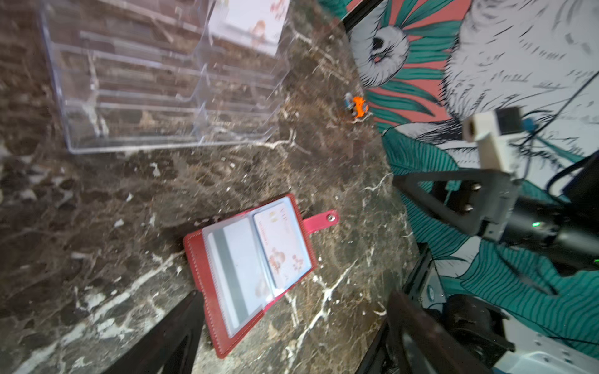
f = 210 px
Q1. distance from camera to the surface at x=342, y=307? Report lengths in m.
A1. 0.322 metres, roughly.

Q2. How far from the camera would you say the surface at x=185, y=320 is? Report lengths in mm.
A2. Somewhere near 81 millimetres.

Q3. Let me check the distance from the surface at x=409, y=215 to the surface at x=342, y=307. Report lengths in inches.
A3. Around 19.0 inches, point to point.

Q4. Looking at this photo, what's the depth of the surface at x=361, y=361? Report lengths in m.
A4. It's 0.321 metres away.

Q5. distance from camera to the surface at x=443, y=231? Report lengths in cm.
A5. 63.1 centimetres.

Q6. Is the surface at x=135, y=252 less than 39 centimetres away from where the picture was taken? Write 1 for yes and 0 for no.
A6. 1

